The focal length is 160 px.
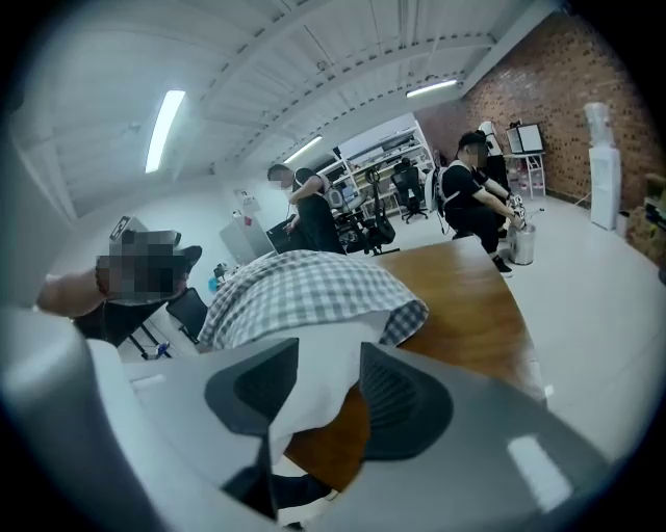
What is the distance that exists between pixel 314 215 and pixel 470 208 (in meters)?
1.353

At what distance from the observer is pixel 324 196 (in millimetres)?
1473

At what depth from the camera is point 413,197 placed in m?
2.523

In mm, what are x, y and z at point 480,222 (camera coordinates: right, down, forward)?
(1134, -298, 955)

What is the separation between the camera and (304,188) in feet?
4.408

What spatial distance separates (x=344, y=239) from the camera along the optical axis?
1782mm

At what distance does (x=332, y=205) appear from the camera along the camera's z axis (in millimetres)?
1512

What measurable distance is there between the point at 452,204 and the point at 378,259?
3.799 ft

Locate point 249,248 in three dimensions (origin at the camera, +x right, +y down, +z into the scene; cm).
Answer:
(-126.7, -18.9, 224.6)

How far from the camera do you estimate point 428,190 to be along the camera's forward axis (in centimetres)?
134.1

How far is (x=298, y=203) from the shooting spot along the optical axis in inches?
58.02

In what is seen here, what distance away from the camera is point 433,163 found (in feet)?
8.939

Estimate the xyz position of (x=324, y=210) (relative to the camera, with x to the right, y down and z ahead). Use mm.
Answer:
(-87, -489, 1489)

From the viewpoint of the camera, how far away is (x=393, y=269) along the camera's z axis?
44.5cm
